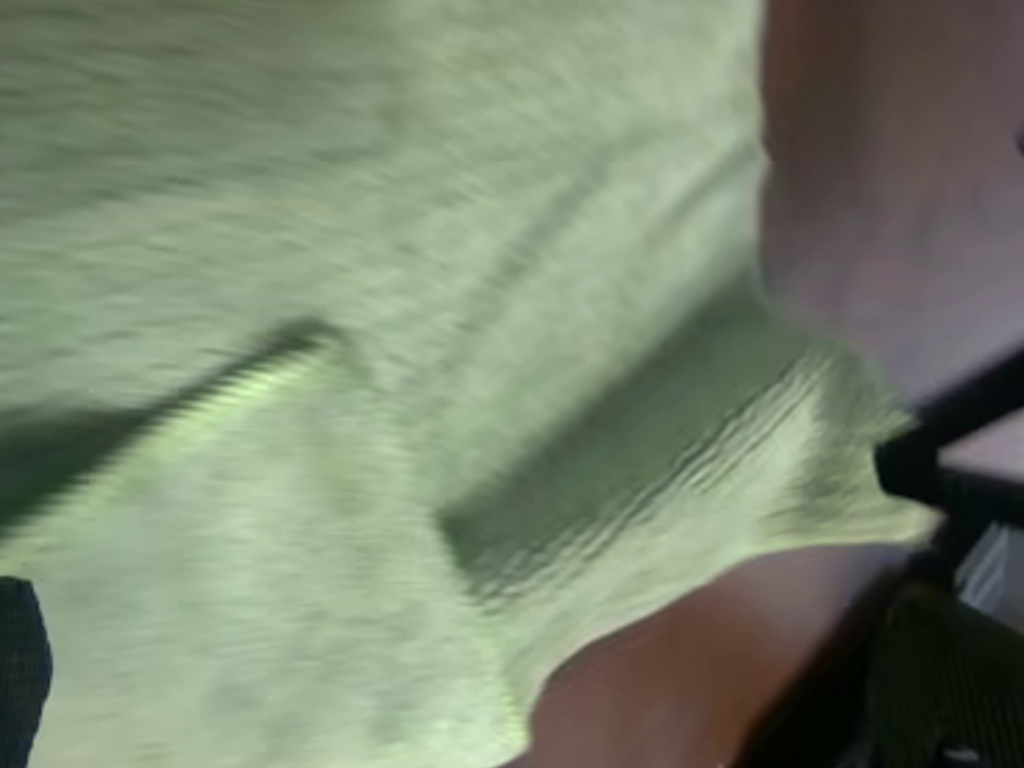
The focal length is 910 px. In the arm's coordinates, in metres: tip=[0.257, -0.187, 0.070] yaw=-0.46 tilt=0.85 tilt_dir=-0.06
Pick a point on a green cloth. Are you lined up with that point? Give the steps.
Green cloth: pixel (162, 165)
Going straight down, the gripper lands at: (95, 453)
Error right in the image ≈ 0.014 m
Error up in the image ≈ 0.047 m
Image right, in the arm's axes = (cos(yaw), sin(yaw)) = (cos(-0.46), sin(-0.46)) = (0.896, -0.444)
Image up, in the arm's axes = (-sin(yaw), cos(yaw)) = (0.444, 0.896)
Move = error right × image right + error up × image up = 0.014 × (0.896, -0.444) + 0.047 × (0.444, 0.896) = (0.033, 0.036) m
New position = tip + move = (0.257, -0.187) + (0.033, 0.036) = (0.290, -0.151) m
Length of the move = √(0.033² + 0.036²) = 0.049 m
Lined up (within 0.02 m)? 0.049 ≥ 0.02, so no
